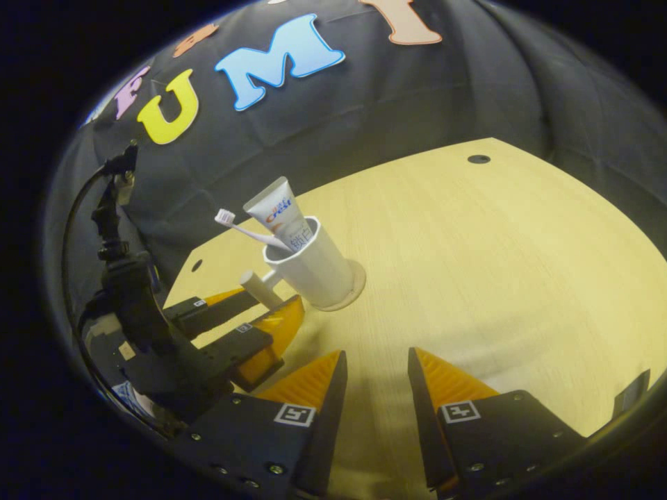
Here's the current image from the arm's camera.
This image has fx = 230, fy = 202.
- the spot at <536, 168> compared to the spot at <514, 221>, nearer: The spot at <514, 221>
- closer one (the spot at <391, 199>, the coaster at <355, 292>): The coaster at <355, 292>
- the spot at <514, 112> distance from lens: 38.2 cm
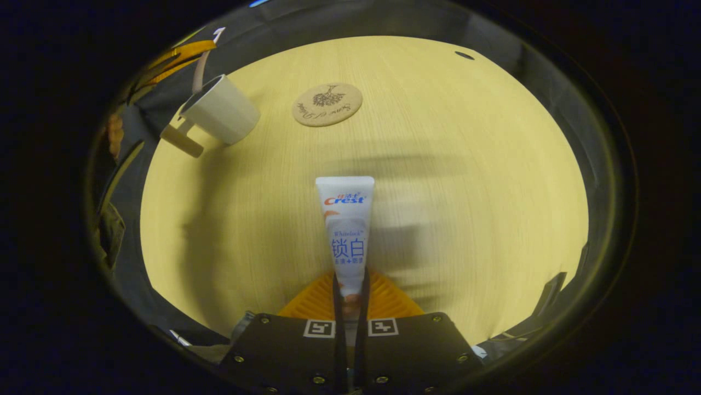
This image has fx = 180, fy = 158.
- the white toothpaste tube at <346, 230> compared to the round cork coaster at <327, 104>, nearer: The white toothpaste tube
- closer one (the spot at <269, 238>, the spot at <352, 286>): The spot at <352, 286>
- the white cup at <222, 109> distance from lens: 13.9 cm
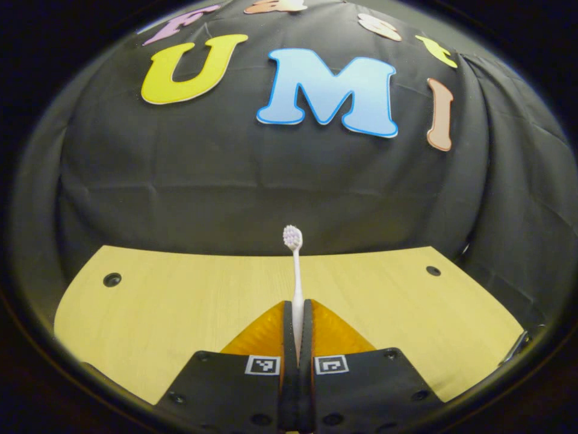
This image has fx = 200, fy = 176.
- the wooden desktop at <177, 301> compared to the spot at <433, 249>, nearer: The wooden desktop at <177, 301>
- closer one (the spot at <369, 301>, the spot at <428, 134>): The spot at <369, 301>
- the spot at <386, 319> distance from lens: 36.0 cm
